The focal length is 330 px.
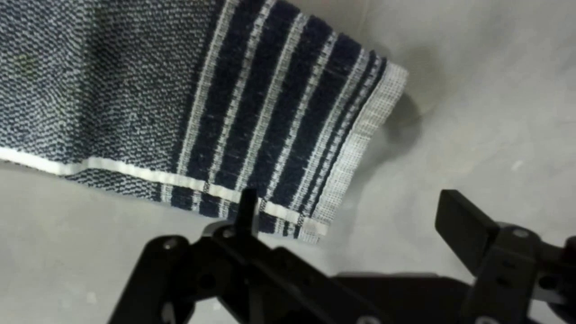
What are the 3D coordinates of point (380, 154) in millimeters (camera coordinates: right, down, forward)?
(64, -6, 228)

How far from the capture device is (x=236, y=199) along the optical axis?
21.5 cm

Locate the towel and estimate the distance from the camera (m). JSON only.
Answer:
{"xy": [270, 104], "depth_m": 0.193}

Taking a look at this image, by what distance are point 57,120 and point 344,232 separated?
0.195 m

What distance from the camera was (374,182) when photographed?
235 millimetres

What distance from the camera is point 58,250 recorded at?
23.6 cm

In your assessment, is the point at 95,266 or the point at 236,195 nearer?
the point at 236,195

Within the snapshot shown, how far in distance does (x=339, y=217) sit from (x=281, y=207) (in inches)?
1.94

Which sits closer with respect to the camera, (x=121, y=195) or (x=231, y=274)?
(x=231, y=274)

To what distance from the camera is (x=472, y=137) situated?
0.228m

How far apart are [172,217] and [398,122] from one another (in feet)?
0.555

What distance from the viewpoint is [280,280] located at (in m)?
0.085

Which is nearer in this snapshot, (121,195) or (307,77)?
(307,77)

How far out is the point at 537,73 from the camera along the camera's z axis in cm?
21.7

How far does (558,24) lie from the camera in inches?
8.19

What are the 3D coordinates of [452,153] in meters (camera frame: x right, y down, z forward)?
(0.115, -0.007, 0.231)

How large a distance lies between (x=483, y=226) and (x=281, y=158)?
0.379ft

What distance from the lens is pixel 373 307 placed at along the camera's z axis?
0.242 ft
